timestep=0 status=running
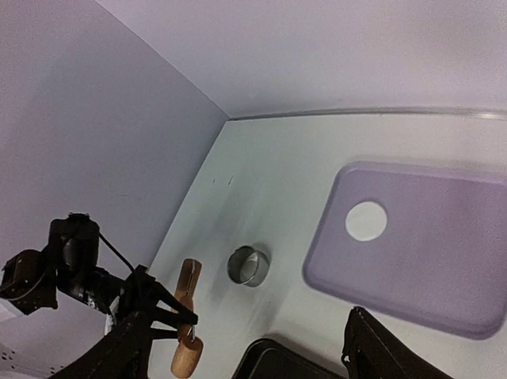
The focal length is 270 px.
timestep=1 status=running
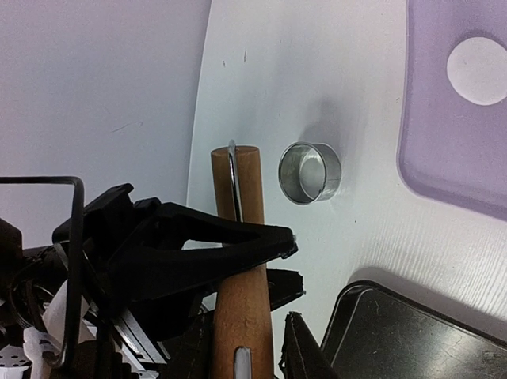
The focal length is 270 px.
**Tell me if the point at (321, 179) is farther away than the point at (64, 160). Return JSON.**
{"value": false}

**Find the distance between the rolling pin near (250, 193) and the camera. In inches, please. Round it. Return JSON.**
{"value_in": 6}

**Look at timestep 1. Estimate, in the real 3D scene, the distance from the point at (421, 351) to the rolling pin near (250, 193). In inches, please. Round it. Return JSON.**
{"value_in": 10}

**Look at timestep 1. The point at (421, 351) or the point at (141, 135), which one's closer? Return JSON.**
{"value": "point at (421, 351)"}

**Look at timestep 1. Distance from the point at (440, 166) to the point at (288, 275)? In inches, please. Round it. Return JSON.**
{"value_in": 7}

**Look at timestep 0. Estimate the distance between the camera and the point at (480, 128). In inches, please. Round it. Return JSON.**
{"value_in": 12}

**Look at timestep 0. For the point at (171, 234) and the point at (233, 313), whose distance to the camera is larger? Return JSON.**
{"value": "point at (171, 234)"}

